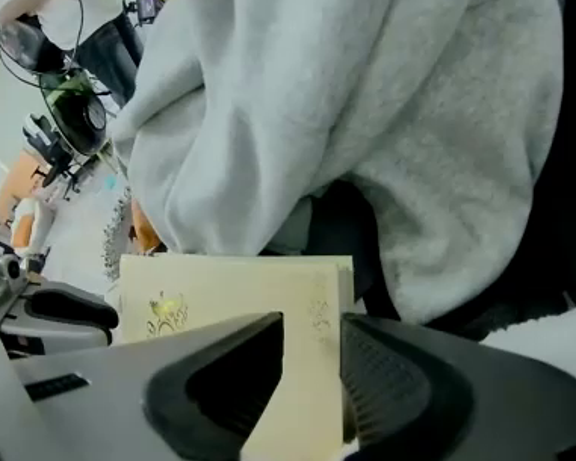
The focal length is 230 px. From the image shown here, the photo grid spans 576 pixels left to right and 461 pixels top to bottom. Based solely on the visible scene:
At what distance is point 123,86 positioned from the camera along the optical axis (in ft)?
2.225

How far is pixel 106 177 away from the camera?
1.912 metres

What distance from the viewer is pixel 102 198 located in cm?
180.2

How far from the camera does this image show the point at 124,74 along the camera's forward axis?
25.56 inches

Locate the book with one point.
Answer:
(227, 298)
